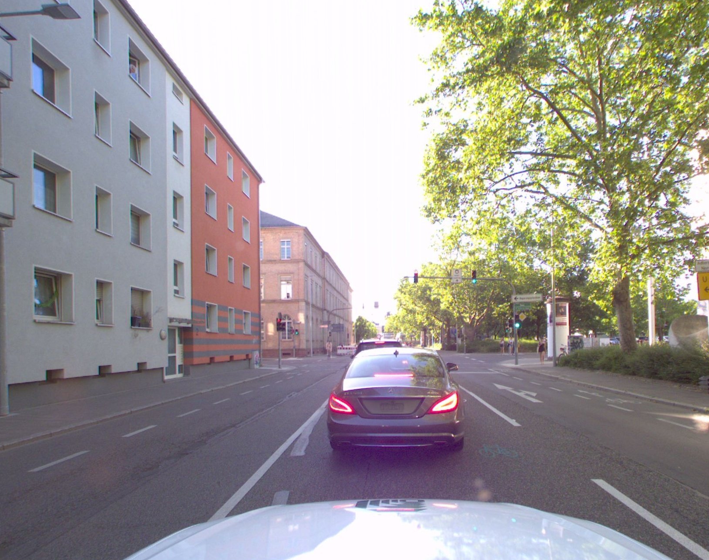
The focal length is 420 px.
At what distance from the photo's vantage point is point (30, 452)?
6.63m

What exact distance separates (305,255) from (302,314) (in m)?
6.47

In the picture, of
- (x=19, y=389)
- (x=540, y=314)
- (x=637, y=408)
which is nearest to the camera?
(x=637, y=408)

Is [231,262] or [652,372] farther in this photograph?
[231,262]

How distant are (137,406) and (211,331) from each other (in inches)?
407

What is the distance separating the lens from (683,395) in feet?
33.1

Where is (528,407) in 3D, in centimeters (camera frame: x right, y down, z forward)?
(394, 283, 902)

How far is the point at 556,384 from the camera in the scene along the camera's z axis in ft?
47.0

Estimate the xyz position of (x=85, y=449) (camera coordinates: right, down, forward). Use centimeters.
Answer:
(-416, 261, 658)

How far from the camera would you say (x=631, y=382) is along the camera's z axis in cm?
1294

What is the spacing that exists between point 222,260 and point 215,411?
44.7ft

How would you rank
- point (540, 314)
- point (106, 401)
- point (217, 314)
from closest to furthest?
1. point (106, 401)
2. point (217, 314)
3. point (540, 314)

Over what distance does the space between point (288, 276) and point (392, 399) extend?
41576 millimetres

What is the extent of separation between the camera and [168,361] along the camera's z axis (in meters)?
16.5

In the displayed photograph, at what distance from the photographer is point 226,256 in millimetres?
23291

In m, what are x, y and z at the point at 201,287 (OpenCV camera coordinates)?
(-6.88, 0.44, 19.87)

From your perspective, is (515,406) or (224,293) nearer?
(515,406)

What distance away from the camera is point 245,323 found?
26339 mm

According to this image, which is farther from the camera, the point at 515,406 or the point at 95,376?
the point at 95,376

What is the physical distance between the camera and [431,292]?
56.4m

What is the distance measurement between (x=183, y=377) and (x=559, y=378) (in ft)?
51.3

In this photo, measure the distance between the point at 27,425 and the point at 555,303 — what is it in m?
27.1

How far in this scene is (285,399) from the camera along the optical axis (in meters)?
11.6
